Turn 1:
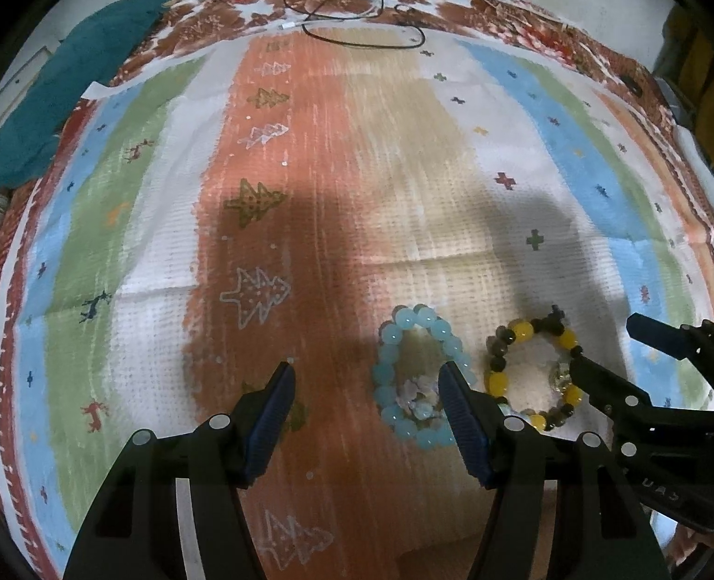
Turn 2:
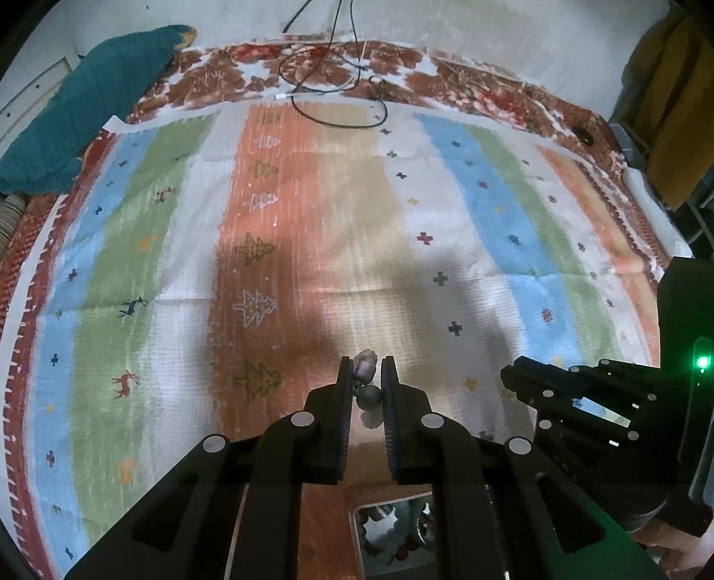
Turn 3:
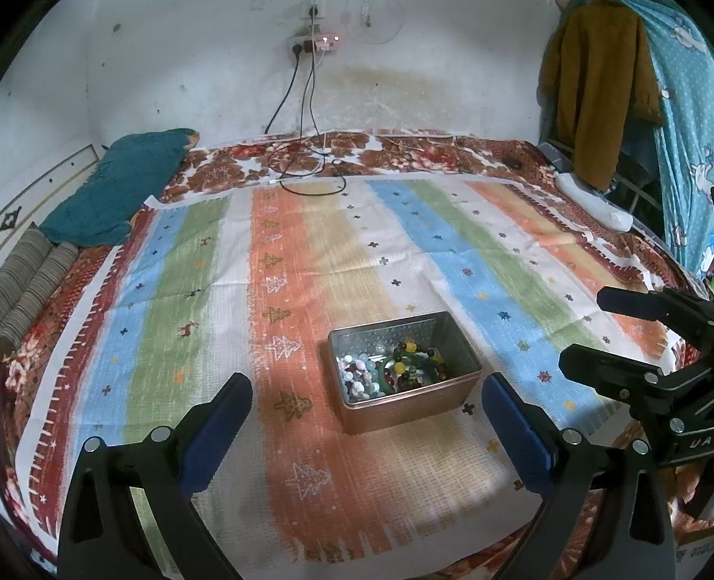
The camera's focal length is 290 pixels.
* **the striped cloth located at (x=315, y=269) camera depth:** 47 centimeters
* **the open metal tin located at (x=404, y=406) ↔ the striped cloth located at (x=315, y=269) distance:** 29 centimeters
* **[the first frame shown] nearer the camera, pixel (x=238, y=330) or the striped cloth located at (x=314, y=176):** pixel (x=238, y=330)
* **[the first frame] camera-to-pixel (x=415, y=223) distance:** 18 centimeters
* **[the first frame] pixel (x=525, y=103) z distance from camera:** 25 centimeters
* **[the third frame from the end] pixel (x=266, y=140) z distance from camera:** 19 centimeters
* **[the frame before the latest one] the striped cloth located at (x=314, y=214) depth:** 32 centimeters
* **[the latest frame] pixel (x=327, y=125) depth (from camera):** 99 centimeters
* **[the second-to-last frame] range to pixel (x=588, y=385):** 13 centimeters
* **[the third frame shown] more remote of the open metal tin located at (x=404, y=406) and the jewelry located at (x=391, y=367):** the jewelry
